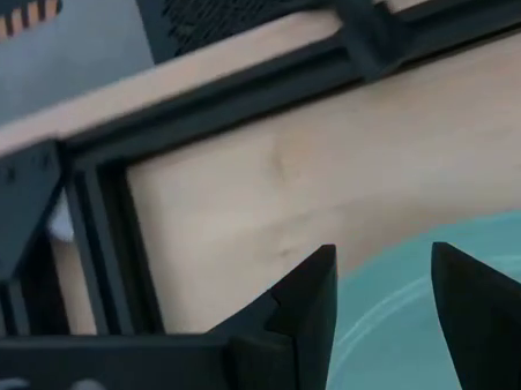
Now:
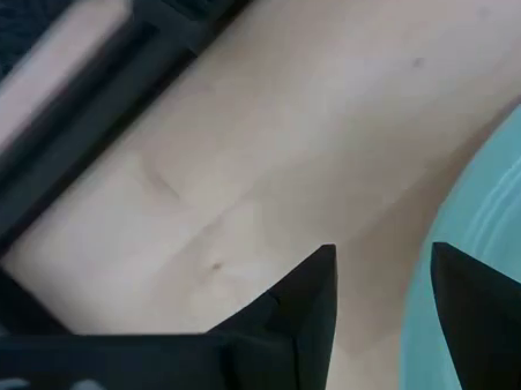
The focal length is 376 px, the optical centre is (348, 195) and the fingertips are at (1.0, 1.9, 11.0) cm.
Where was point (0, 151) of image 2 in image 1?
[180, 93]
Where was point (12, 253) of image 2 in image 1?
[138, 168]
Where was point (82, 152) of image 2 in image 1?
[235, 118]
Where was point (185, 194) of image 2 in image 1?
[291, 184]
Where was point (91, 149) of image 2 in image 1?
[243, 119]
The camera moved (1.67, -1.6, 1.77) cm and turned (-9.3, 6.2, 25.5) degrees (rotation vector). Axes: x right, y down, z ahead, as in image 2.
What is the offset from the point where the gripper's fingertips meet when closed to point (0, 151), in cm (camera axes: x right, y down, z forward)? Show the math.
Same point in image 1: (180, 93)
Lens distortion: small
Corrected for the turn = (180, 93) rotated by (9.3, -6.2, -25.5) degrees = (75, 120)
Disparity in x = 75 - 0 = 75 px
Pixels from centre = 75 - 348 = -273 px
Depth = (focal length * move right - pixels from centre * move ahead) / disparity = (376 * 1.67 - (-273) * 1.77) / 75 = (627.92 - (-483.21)) / 75 = 1111.13 / 75 = 14.8 cm
Right of the camera: about -13.9 cm
Down from the camera: about -1.7 cm
From the fingertips = (right, down, depth) - fingertips = (-13.9, -1.7, 14.8) - (1.0, 1.9, 11.0) = (-14.9, -3.6, 3.8) cm
Between the fingers? no
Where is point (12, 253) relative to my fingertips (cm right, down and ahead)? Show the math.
Same point in image 1: (138, 168)
Lens distortion: small
Corrected for the turn = (138, 168) rotated by (9.3, -6.2, -25.5) degrees = (77, 214)
Disparity in x = 77 - 12 = 65 px
Pixels from centre = 77 - 348 = -271 px
Depth = (focal length * move right - pixels from centre * move ahead) / disparity = (376 * 1.67 - (-271) * 1.77) / 65 = (627.92 - (-479.67)) / 65 = 1107.59 / 65 = 17.0 cm
Right of the camera: about -15.5 cm
Down from the camera: about 2.7 cm
From the fingertips = (right, down, depth) - fingertips = (-15.5, 2.7, 17.0) - (1.0, 1.9, 11.0) = (-16.5, 0.8, 6.0) cm
Between the fingers? no
